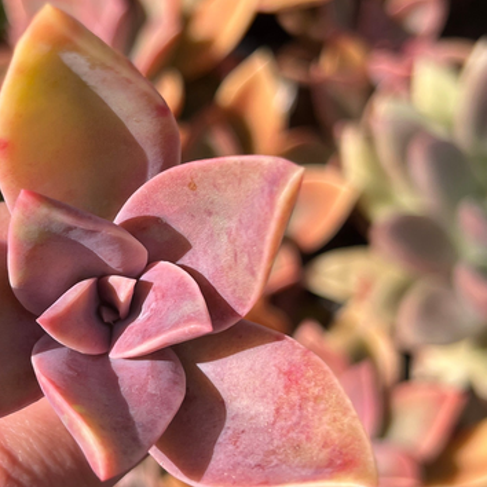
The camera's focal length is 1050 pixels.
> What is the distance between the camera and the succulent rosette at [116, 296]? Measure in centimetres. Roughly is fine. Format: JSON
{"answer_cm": 12}
